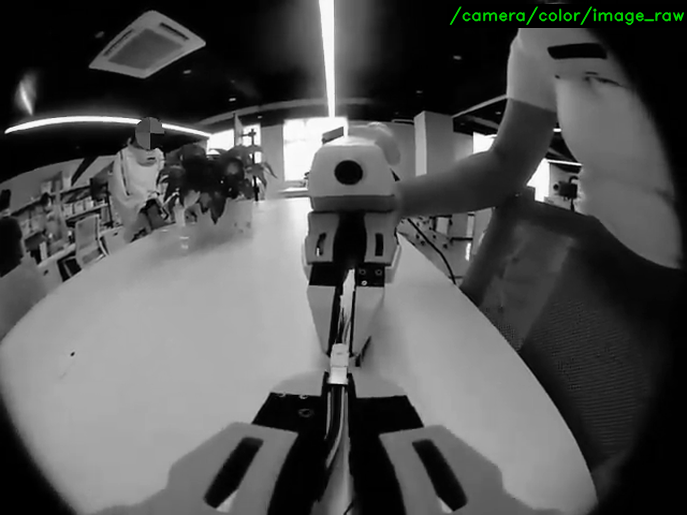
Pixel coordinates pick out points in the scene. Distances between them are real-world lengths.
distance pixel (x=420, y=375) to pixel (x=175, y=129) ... 6.146 m
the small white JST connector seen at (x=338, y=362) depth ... 0.126 m
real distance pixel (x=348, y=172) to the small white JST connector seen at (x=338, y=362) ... 0.144 m
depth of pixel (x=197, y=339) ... 0.220 m
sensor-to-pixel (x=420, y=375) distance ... 0.181 m
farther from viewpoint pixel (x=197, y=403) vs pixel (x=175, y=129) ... pixel (x=175, y=129)
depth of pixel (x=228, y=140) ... 4.600 m
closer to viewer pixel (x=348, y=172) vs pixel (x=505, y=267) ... pixel (x=348, y=172)
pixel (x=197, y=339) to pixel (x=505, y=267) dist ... 0.418 m
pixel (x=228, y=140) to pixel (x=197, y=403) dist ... 6.202 m
